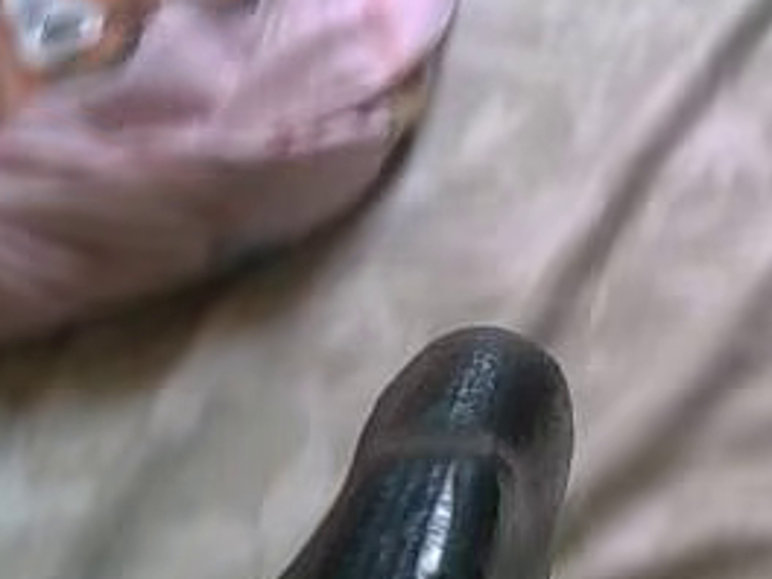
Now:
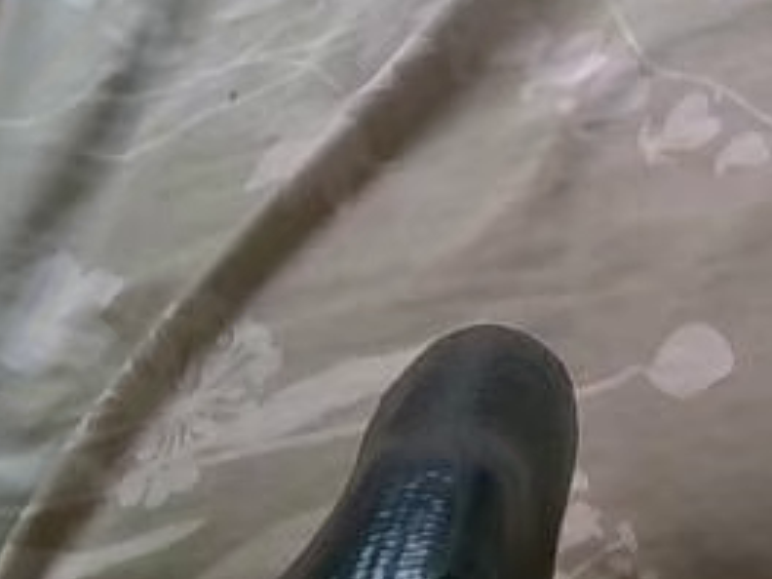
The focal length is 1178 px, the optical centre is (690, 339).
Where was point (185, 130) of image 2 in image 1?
out of view
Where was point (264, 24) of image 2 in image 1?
out of view
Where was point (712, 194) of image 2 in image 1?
out of view
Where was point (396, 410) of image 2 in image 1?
on the gripper
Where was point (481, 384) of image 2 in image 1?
on the gripper
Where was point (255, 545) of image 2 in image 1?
out of view
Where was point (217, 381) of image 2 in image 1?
out of view
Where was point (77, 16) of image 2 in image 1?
out of view
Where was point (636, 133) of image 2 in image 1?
out of view
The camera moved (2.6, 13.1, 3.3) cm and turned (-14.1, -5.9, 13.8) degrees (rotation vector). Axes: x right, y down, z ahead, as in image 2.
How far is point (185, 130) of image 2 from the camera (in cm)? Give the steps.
Match in image 1: out of view, so can't triangulate
Depth ≈ 37.6 cm
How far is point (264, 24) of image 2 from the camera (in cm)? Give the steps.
Match in image 1: out of view, so can't triangulate
Depth ≈ 39.2 cm
